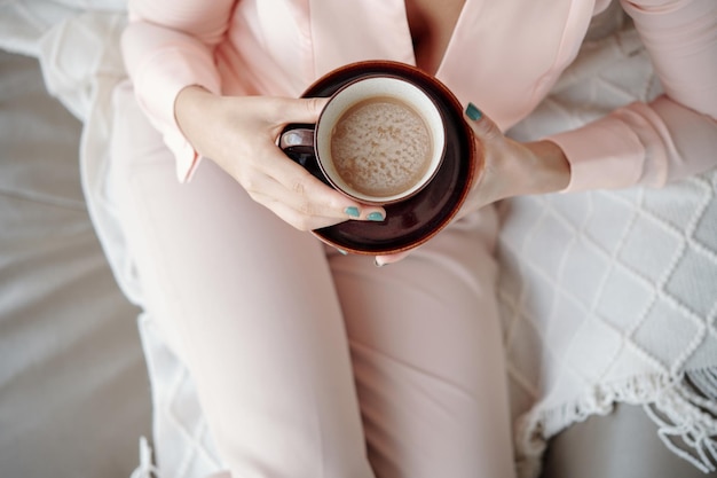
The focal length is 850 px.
Give your best guess for how wide the brown saucer near <424, 203> is. A rough figure will do. Answer: Roughly 148 mm
Does the cup of cappuccino near <376, 139> measure less than 50 mm from side to side? Answer: No
